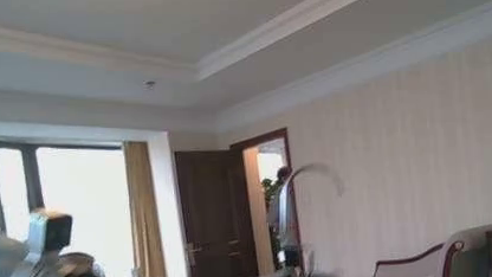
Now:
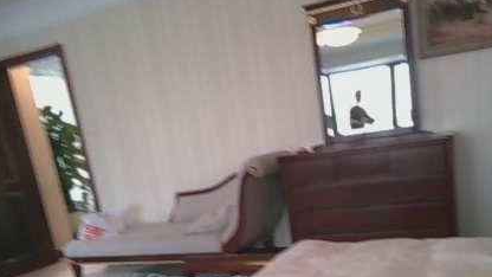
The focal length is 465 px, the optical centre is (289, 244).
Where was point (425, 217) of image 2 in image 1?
out of view
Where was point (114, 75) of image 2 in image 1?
[328, 152]
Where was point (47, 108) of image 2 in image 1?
[267, 180]
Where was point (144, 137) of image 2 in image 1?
[350, 208]
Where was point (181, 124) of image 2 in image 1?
[386, 196]
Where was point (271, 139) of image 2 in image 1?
[478, 212]
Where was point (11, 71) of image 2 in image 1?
[245, 151]
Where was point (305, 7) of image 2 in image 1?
out of view
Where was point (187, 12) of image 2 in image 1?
[399, 94]
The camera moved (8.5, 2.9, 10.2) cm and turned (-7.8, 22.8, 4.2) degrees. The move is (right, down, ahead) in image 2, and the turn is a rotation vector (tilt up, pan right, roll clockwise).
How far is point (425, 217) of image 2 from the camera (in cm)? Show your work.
In image 1: out of view, so can't triangulate
Depth by eye: about 298.1 cm
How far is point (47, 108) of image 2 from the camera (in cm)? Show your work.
In image 1: (267, 180)
Lens distortion: small
Corrected for the turn = (267, 180) rotated by (7.8, -22.8, -4.2) degrees = (55, 112)
Shift in x = 55 - 47 = 8 px, too small to triangulate
Depth by eye: about 460.7 cm
